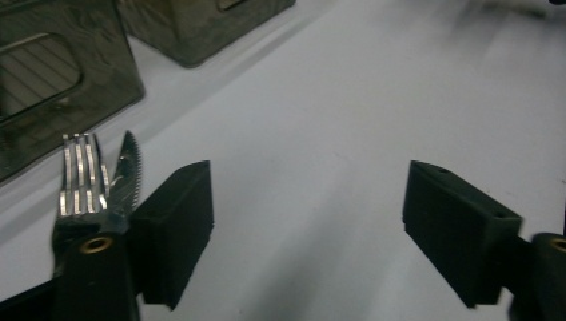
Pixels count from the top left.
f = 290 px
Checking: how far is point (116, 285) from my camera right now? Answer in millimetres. It's roughly 52mm from the lens.
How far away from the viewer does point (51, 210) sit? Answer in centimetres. The camera is 14.8cm from point (51, 210).
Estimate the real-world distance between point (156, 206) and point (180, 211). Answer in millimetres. 6mm or so.
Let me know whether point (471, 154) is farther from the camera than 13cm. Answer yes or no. Yes.
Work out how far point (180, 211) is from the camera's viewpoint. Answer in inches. 2.9in, roughly.
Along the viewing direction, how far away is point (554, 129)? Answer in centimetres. I'd say 22.0cm.
